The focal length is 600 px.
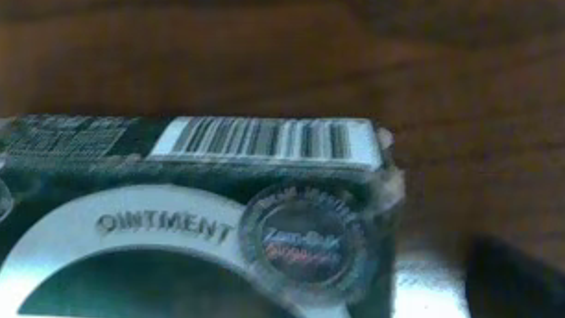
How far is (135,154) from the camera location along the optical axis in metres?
0.08

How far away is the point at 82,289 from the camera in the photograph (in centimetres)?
8.1

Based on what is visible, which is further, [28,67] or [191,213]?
[28,67]

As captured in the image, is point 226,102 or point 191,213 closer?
point 191,213

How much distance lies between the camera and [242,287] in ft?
0.26

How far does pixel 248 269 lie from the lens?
0.258 feet

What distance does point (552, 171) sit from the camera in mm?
99

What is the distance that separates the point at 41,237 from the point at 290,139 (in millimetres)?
37

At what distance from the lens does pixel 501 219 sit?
102mm

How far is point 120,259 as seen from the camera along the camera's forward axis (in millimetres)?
79

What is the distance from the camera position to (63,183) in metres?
0.08

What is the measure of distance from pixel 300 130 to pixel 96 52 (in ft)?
0.12

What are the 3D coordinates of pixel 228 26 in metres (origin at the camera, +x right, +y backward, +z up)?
(-0.009, -0.094, 0.021)

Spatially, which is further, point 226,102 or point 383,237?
point 226,102

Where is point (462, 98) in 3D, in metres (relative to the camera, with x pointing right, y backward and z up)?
(0.027, -0.096, 0.009)

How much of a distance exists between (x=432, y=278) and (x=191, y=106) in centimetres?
4.9

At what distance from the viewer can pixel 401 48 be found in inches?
3.68

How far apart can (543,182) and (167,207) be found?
0.06m

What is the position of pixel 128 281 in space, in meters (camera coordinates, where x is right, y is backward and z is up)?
(-0.021, -0.080, -0.016)

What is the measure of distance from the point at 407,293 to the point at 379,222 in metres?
0.04
